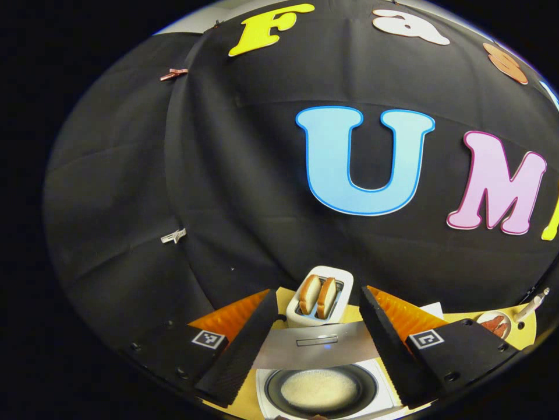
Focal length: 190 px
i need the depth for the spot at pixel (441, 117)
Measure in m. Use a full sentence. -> Looking through the camera, the spot at pixel (441, 117) is about 0.248 m away.
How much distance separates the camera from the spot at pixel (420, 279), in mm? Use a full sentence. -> Seen from the camera, the spot at pixel (420, 279) lies at a depth of 403 mm.
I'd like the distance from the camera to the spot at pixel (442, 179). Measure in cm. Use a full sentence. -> The distance from the camera to the spot at pixel (442, 179) is 30.2 cm.
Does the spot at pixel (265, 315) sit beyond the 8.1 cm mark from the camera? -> Yes.
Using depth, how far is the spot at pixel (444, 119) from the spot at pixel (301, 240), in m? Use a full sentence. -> In the real scene, the spot at pixel (444, 119) and the spot at pixel (301, 240) are separated by 0.537 m, point to point.
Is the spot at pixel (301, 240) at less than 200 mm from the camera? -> No.
